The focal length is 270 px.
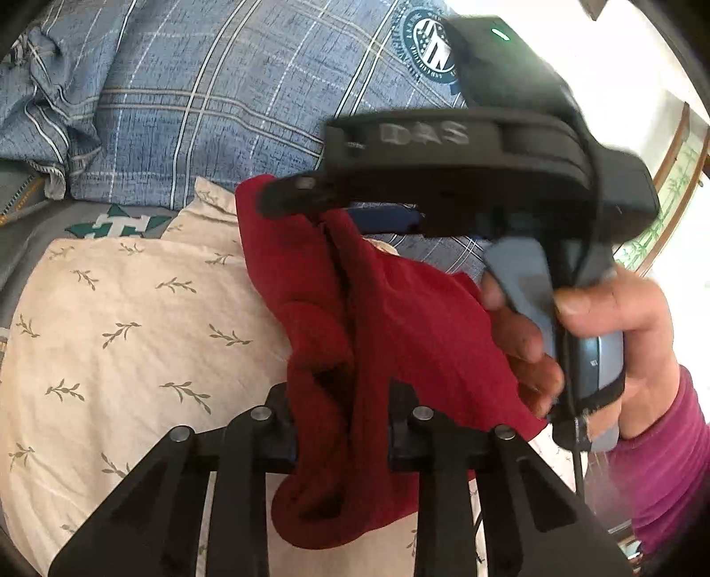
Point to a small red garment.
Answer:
(377,337)

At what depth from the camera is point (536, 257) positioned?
8.6cm

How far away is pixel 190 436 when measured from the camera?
6.7 cm

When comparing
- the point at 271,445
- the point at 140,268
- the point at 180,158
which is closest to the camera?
the point at 271,445

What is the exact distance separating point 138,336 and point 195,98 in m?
0.213

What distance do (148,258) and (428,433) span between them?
195 millimetres

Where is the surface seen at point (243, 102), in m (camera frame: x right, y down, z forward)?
(-0.093, -0.178, 0.202)

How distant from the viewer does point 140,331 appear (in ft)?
0.394

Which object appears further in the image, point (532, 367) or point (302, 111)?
point (302, 111)

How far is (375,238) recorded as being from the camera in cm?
35.8

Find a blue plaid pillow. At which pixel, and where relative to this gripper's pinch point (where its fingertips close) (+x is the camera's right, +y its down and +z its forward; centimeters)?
[213, 102], offset (-11.9, -20.9, 5.8)

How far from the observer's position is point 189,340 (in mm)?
135

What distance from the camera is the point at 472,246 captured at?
442 millimetres

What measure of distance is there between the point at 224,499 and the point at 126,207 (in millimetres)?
276

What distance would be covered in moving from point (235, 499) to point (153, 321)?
122 mm

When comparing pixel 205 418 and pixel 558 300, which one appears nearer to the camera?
pixel 558 300

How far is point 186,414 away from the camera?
10.6cm

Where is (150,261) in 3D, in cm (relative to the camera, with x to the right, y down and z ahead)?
(-13.3, -2.0, 15.6)

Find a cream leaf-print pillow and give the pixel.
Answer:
(124, 320)

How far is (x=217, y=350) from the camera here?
14.1 centimetres
